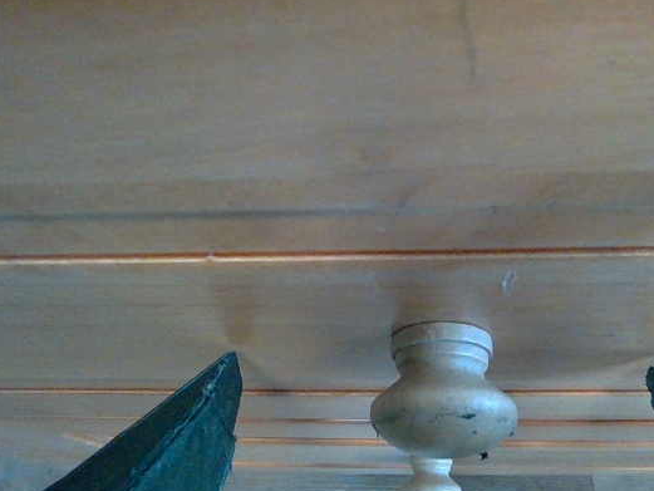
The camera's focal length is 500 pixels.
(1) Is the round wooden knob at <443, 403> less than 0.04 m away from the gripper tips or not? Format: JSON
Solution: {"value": true}
